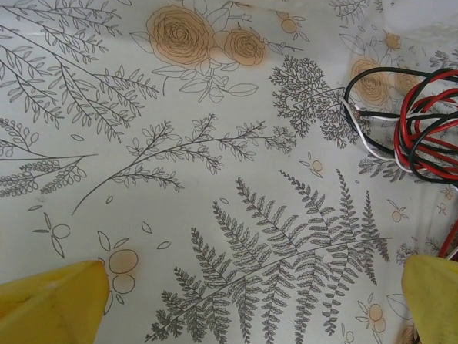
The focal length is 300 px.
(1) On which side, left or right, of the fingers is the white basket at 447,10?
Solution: Right.
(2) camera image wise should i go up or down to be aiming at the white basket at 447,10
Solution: Up.
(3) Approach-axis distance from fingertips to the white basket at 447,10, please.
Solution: Roughly 163 mm.
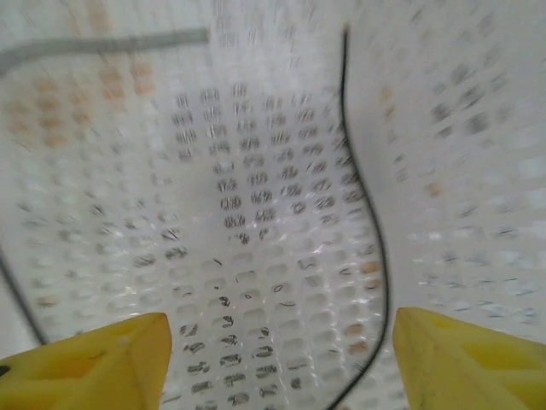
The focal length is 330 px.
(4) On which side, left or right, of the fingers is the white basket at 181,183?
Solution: Left.
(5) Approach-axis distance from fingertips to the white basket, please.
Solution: Roughly 86 mm.
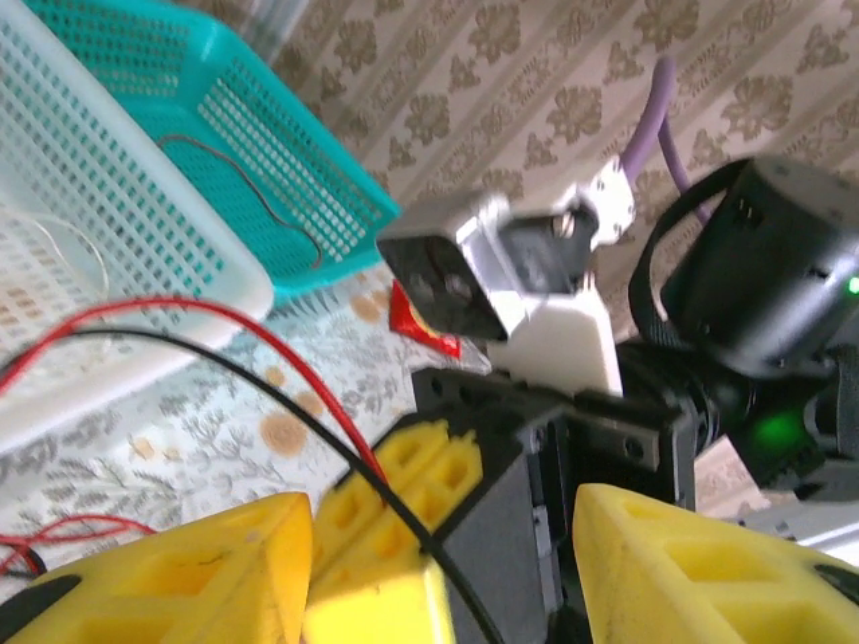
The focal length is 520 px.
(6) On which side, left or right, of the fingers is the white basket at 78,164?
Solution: Left.
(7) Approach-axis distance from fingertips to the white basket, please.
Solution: Roughly 312 mm.
